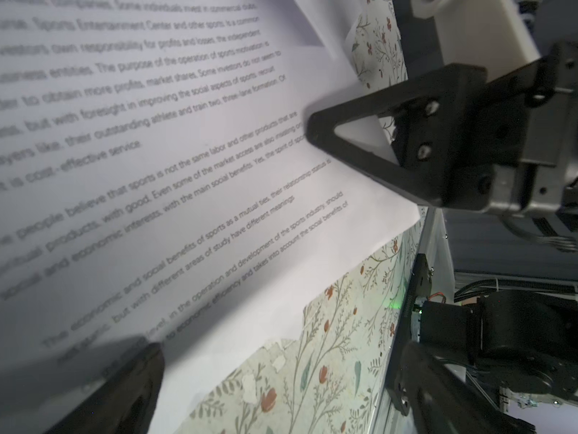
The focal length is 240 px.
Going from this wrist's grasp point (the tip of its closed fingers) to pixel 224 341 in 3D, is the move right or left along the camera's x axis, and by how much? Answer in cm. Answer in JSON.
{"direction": "left", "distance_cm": 2.8}

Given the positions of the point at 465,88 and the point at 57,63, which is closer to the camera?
the point at 57,63

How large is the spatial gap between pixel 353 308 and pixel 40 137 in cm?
22.6

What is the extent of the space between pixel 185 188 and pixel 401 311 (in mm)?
313

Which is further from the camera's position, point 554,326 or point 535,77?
point 554,326

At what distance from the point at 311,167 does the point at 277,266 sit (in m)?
0.061

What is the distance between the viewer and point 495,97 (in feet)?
0.401

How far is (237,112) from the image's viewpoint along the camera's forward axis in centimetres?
12.4

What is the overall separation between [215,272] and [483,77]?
0.529 ft

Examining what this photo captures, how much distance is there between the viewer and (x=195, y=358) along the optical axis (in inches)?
4.25

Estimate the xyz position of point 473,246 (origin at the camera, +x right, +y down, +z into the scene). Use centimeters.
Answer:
(42.3, 6.3, 57.2)

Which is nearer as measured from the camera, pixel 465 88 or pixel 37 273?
pixel 37 273

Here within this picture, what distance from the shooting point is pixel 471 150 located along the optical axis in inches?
4.94

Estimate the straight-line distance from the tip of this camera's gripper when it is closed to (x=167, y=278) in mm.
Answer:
55

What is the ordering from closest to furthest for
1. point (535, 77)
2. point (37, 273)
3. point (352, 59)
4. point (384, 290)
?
point (37, 273), point (535, 77), point (352, 59), point (384, 290)

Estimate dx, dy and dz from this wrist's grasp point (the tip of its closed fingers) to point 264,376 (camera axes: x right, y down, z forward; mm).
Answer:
(-11, 34, 44)

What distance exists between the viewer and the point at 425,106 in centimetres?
13.5

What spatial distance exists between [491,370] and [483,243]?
0.390 metres

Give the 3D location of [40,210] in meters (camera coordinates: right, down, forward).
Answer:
(-0.076, -0.002, 0.072)

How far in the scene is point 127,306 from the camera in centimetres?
8.9

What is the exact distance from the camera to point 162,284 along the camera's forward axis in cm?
9.8

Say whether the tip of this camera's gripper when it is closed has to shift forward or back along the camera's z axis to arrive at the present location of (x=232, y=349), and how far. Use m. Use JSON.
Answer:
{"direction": "forward", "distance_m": 0.028}

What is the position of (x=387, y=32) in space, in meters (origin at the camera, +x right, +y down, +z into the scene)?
(0.129, -0.228, 0.325)

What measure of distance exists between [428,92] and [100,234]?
0.160 metres

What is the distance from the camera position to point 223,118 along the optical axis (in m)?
0.118

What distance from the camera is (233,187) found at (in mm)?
122

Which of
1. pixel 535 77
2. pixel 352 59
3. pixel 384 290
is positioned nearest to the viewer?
pixel 535 77
